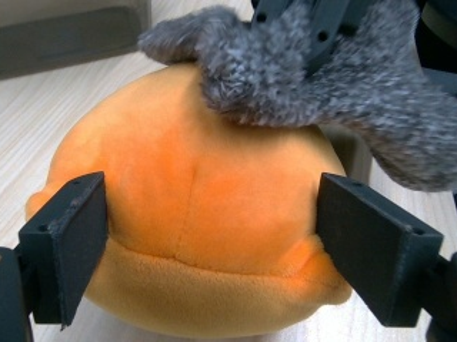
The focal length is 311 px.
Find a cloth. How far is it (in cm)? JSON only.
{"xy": [323, 79], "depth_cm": 10.2}
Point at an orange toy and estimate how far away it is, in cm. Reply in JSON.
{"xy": [196, 214], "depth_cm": 8.4}
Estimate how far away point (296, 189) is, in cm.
8.8
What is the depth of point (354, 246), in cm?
7.7
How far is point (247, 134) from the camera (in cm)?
8.7
